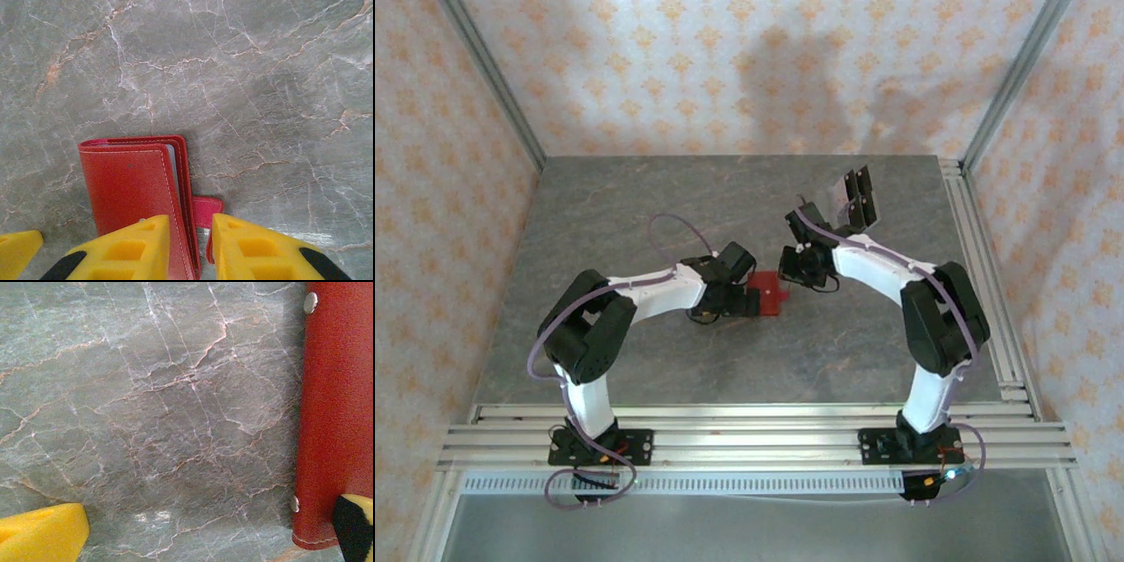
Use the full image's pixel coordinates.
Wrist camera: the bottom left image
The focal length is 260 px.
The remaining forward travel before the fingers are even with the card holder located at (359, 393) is 1.2 cm.
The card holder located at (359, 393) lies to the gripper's right.
